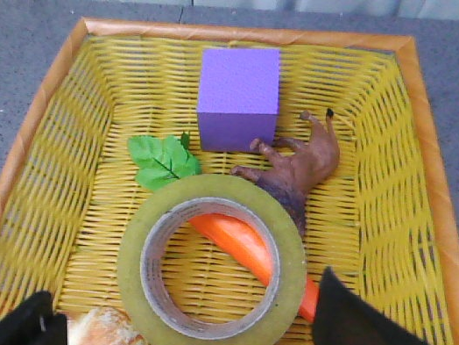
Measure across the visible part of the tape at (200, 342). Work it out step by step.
Physical span ≈ 10.8 cm
Edges: (117, 270), (305, 270)
Span in the image = 305 − 117 = 188 px
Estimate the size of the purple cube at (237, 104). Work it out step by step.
Physical span ≈ 7.9 cm
Edges: (236, 150), (239, 48)
Span in the image = √((239 − 236)² + (150 − 48)²) = 102 px
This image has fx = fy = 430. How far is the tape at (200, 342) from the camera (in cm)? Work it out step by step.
Distance from the camera = focal length × physical span / span in the image = 430 × 10.8 / 188 = 24.7 cm
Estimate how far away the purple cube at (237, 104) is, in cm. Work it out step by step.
Distance from the camera = focal length × physical span / span in the image = 430 × 7.9 / 102 = 33.3 cm
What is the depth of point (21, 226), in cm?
30.3
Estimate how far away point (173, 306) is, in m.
0.28
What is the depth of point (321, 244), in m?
0.33
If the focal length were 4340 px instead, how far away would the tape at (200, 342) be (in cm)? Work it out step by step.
Distance from the camera = focal length × physical span / span in the image = 4340 × 10.8 / 188 = 249.3 cm
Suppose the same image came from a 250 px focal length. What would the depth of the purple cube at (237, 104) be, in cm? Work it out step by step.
Distance from the camera = focal length × physical span / span in the image = 250 × 7.9 / 102 = 19.4 cm
